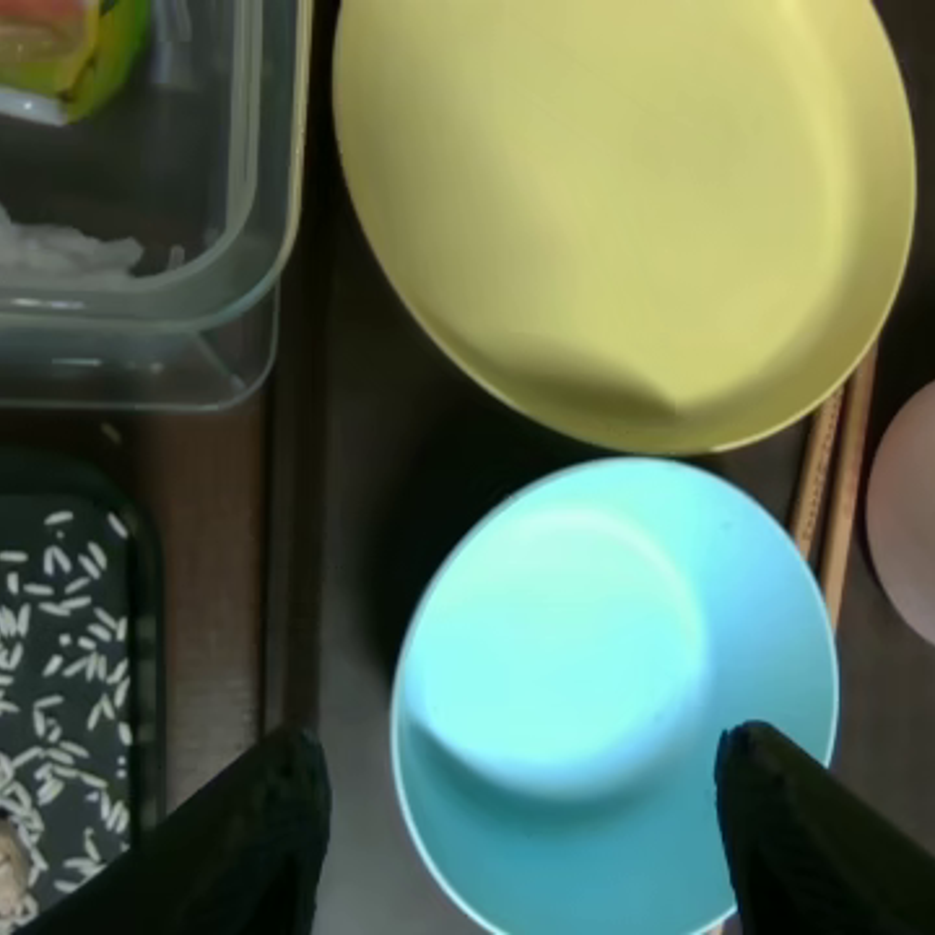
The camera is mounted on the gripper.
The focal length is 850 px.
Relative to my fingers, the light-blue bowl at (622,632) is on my right.
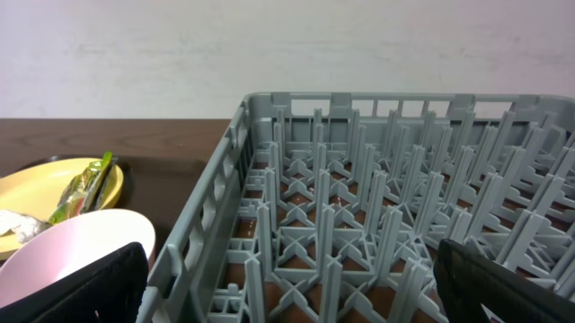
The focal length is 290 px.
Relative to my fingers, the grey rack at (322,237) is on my right.
